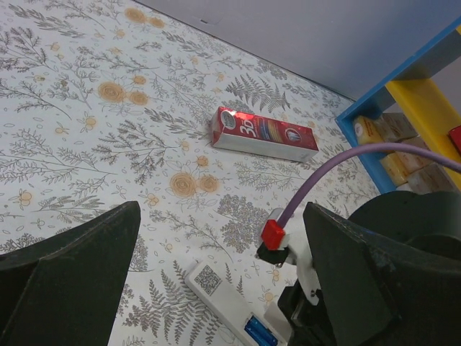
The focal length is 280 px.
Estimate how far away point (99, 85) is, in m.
0.429
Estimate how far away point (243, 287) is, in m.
0.382
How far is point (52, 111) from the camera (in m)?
0.378
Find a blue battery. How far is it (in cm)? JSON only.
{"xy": [255, 328], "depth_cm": 34.3}
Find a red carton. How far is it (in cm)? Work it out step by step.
Position in the image: (239, 131)
Endpoints: (261, 154), (268, 118)
Span in pixels = √((268 - 261)² + (154 - 118)²) = 37 px
Actual span ≈ 6.5 cm
Distance from the camera = focal length · actual span / span in pixels = 280 · 6.5 / 37 = 49.2 cm
